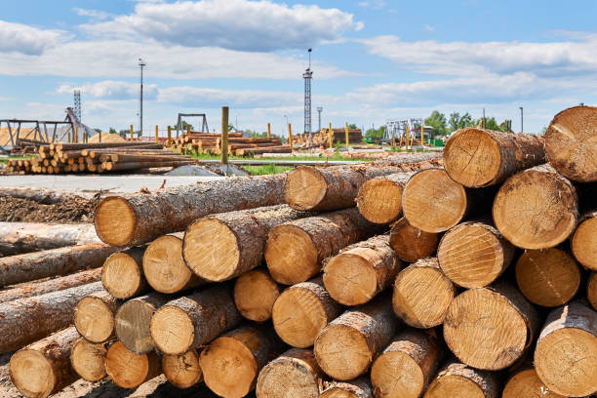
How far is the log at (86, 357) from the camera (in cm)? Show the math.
Opposite edges: (85, 339), (85, 380)
Real span ≈ 33.0 cm
Span in the image = 380 - 339 = 41 px
Focal length ≈ 540 px
Depth = focal length * real span / span in the image = 540 * 33.0 / 41 = 434.6 cm
